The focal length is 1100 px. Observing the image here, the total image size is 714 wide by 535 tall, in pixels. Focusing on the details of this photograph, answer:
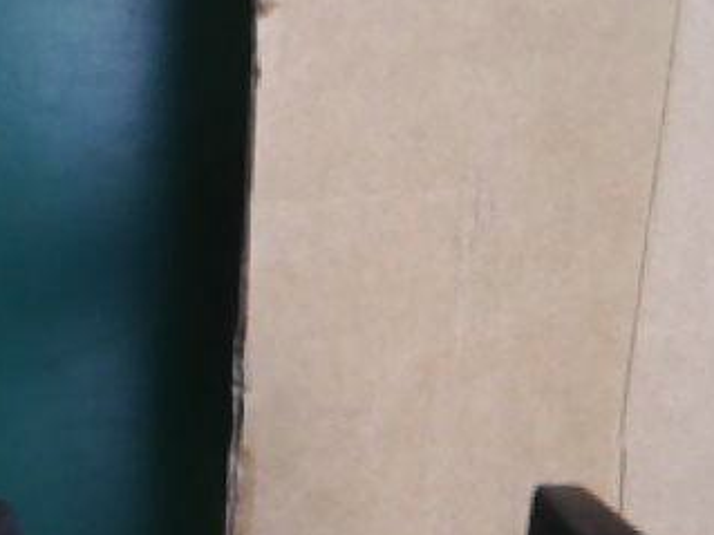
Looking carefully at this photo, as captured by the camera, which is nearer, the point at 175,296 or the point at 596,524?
the point at 596,524

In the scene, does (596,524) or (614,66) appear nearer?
(596,524)

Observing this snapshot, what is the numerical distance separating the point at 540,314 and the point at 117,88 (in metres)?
0.087

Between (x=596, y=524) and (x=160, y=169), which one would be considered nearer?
(x=596, y=524)

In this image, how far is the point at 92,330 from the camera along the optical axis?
0.185 metres

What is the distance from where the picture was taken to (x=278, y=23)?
14.7 cm

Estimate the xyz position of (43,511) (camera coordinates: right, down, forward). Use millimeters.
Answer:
(-55, 43, 189)

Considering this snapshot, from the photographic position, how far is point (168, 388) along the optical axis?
192mm

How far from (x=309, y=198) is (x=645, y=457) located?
0.106m

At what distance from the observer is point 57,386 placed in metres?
0.185

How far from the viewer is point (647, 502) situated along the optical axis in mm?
231

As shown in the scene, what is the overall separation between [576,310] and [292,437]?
72mm

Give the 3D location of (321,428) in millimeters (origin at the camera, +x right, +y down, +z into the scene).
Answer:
(-6, 25, 171)

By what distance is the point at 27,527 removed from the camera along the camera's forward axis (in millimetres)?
189

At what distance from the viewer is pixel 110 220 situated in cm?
18.3

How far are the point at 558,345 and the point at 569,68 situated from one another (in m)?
0.052

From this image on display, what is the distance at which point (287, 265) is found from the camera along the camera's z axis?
15.8 centimetres

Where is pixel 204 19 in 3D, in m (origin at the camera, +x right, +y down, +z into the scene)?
(-0.025, -0.041, 0.181)

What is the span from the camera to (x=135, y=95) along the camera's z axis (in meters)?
0.180

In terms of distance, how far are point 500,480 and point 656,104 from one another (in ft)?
0.248

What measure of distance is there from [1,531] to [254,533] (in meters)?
0.062
